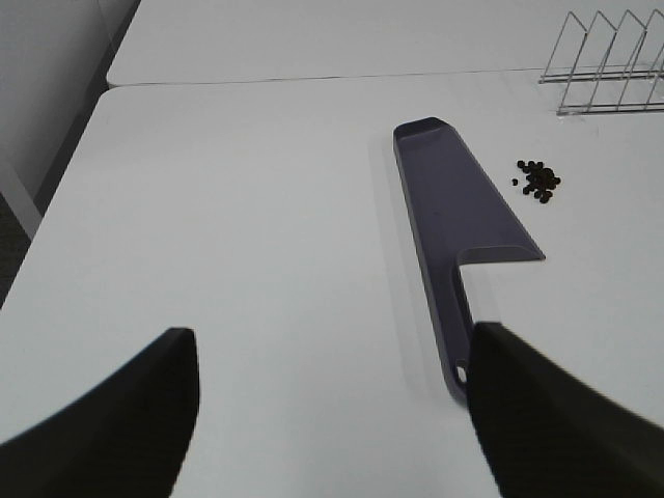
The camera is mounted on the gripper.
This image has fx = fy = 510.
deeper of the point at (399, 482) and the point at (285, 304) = The point at (285, 304).
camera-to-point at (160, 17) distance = 0.830 m.
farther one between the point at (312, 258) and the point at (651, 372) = The point at (312, 258).
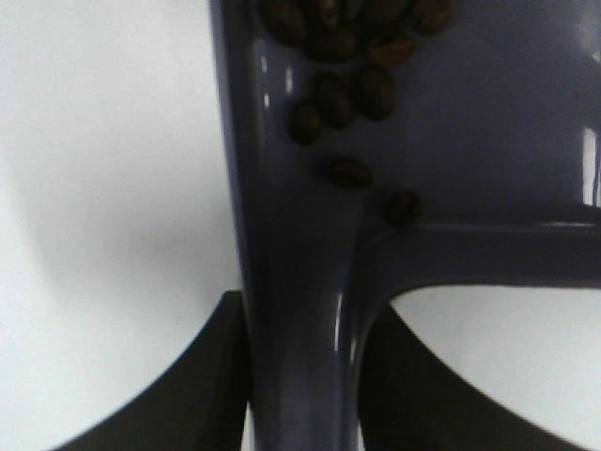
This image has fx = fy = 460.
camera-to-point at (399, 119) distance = 0.119 m.
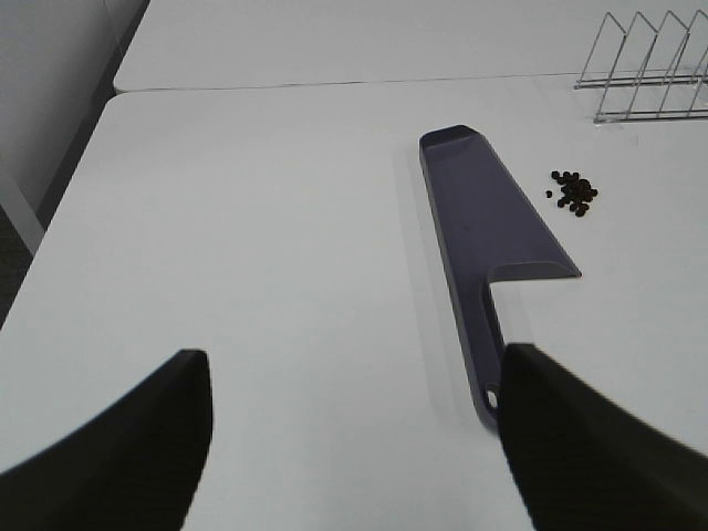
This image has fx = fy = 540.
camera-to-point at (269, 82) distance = 0.708 m.
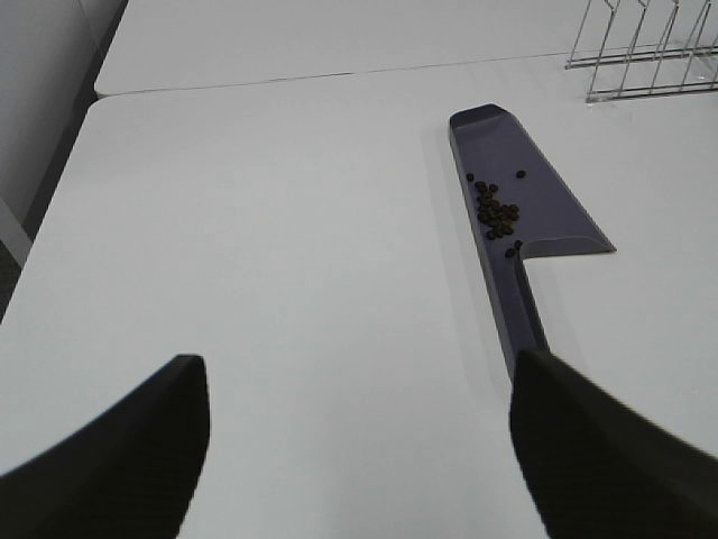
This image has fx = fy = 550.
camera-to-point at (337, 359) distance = 0.420 m.
